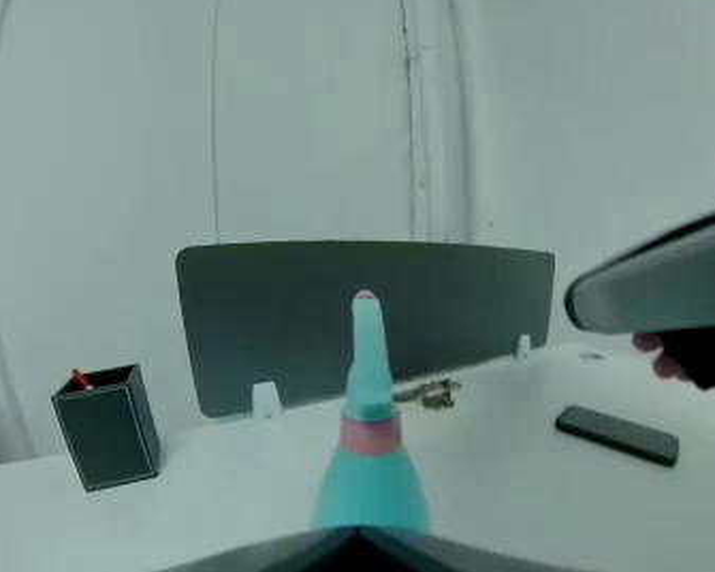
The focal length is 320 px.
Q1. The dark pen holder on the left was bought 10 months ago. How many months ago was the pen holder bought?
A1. The pen holder was bought 10 months ago.

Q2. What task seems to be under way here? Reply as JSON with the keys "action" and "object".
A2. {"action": "reaching for or handling", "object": "teal bottle with a pink collar"}

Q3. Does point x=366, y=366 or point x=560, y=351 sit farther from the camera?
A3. point x=560, y=351

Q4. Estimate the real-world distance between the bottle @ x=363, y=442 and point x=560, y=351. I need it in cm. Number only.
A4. 80.7

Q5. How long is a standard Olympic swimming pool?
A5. 50 metres

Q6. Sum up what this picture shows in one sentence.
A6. A teal bottle with a tapered nozzle and pink collar stands in front of the camera at a white desk, with a dark divider panel, a dark pen holder and a flat black phone-like object behind it, and a grey object and part of a hand at the right.

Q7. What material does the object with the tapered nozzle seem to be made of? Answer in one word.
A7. Plastic

